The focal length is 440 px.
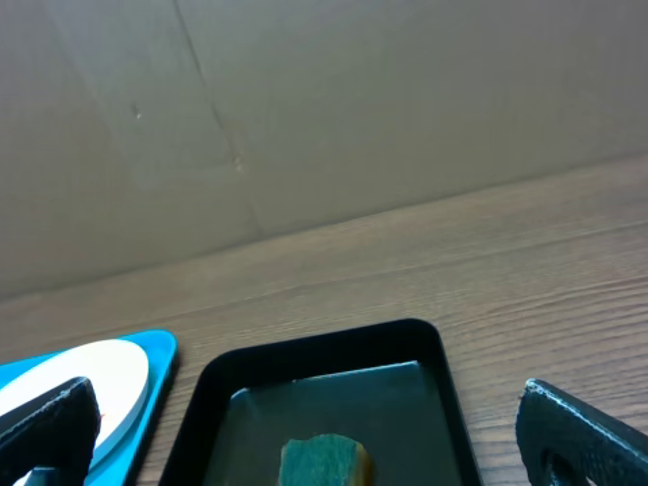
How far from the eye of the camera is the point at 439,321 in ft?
1.276

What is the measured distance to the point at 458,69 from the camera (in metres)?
0.534

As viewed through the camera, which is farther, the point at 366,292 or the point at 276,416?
the point at 366,292

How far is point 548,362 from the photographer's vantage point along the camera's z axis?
320 millimetres

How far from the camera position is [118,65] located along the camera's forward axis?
1.775 ft

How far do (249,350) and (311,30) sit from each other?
1.248 ft

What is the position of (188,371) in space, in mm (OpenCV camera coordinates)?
(-131, 124, 417)

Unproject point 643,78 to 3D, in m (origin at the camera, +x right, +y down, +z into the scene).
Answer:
(0.379, -0.195, 0.532)

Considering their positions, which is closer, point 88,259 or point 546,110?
point 546,110

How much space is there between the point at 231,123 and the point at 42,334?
0.381 meters

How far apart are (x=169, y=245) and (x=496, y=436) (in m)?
0.529

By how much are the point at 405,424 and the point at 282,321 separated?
0.186 meters

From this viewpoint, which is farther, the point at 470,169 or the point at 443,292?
the point at 470,169

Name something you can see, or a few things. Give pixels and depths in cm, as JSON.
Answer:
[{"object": "sponge", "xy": [323, 463], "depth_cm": 25.6}]

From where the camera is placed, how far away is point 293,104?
55.9 cm

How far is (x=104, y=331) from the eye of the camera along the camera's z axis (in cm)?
53.3

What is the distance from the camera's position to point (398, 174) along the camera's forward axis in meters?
0.599

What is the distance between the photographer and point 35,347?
1.778ft
